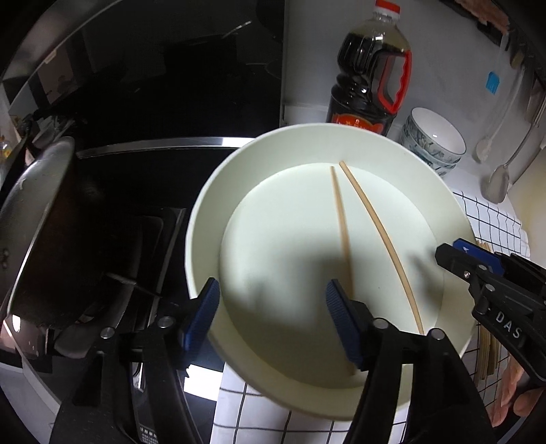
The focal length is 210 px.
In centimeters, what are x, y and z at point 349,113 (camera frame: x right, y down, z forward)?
(9.9, -14.9, 23.0)

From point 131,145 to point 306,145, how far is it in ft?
1.108

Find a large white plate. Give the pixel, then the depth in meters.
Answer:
[205, 219], 0.168 meters

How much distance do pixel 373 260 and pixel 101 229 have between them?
0.267 metres

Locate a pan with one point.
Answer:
(38, 232)

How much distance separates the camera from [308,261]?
0.646 feet

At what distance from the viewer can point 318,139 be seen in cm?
23.2

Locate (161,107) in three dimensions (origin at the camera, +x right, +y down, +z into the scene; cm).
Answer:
(-17.9, -19.3, 26.0)

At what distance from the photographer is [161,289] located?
0.199 meters

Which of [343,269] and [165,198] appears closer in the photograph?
[343,269]

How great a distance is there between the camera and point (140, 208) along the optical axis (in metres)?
0.250

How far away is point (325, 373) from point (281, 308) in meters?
0.072

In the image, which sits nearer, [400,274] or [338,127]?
[400,274]

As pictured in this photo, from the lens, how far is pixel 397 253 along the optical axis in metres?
0.203

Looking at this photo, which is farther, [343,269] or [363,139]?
[363,139]

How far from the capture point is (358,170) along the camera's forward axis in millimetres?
257

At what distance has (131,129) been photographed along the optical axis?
11.70 inches

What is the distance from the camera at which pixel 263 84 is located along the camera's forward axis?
22.9cm

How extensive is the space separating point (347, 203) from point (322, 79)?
0.223m
